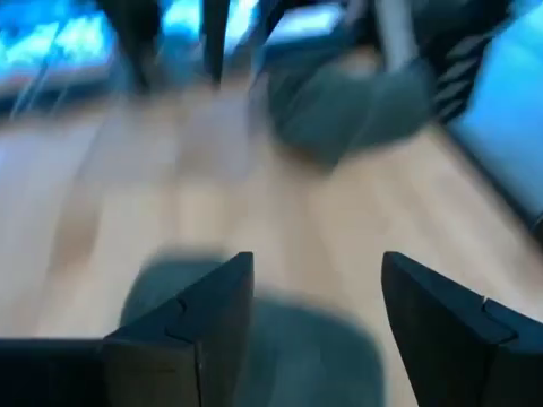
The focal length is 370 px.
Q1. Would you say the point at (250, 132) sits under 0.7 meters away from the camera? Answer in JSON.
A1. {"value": true}

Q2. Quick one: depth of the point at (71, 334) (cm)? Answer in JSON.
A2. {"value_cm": 33.4}

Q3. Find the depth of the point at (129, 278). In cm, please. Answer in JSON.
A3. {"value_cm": 36.7}

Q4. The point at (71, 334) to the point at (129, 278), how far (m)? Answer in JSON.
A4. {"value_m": 0.067}

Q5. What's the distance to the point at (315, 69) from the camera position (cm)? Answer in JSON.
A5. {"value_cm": 48.7}

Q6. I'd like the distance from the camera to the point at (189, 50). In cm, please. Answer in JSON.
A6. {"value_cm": 57.8}

